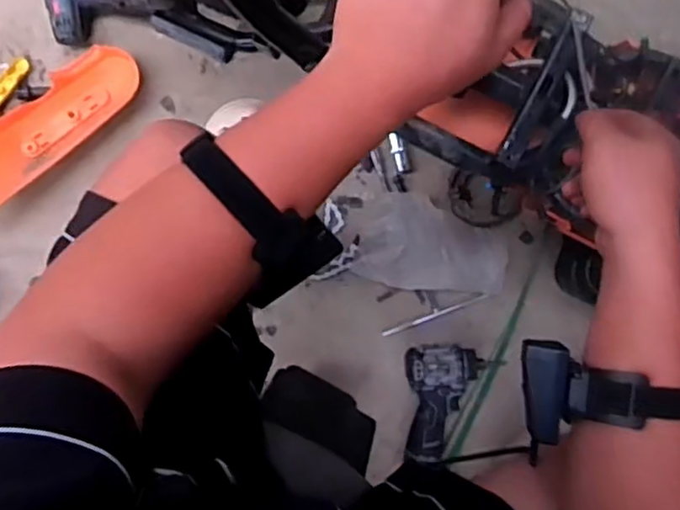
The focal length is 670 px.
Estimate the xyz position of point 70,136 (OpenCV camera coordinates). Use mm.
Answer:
(-426, -187, 1064)

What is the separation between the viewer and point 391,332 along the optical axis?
1080mm

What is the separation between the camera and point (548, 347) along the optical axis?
0.49m

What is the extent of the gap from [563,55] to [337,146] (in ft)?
1.59

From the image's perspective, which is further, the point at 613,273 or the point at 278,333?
the point at 278,333

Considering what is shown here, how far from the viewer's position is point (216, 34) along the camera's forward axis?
79.8cm

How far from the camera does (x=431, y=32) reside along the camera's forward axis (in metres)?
0.38

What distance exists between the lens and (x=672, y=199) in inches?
18.07

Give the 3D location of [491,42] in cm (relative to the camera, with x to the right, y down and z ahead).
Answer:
(9.0, -12.6, 39.9)

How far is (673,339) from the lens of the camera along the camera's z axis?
0.45 meters

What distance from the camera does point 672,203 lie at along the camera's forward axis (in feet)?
1.51

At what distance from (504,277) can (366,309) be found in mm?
227

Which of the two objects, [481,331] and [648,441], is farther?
[481,331]

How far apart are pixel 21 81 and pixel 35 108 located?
0.05 meters

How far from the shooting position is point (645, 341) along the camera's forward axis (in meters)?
0.46

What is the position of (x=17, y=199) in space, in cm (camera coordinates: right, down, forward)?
(-52.2, -8.9, 108.8)

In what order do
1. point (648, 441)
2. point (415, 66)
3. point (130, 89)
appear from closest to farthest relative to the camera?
1. point (415, 66)
2. point (648, 441)
3. point (130, 89)

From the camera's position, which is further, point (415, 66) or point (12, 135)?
point (12, 135)

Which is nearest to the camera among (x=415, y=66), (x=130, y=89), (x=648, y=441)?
(x=415, y=66)

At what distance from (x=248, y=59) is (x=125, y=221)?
75.8cm

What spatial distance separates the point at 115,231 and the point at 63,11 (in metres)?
0.81

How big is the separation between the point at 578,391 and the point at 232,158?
0.955ft

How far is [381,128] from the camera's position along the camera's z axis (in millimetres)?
399
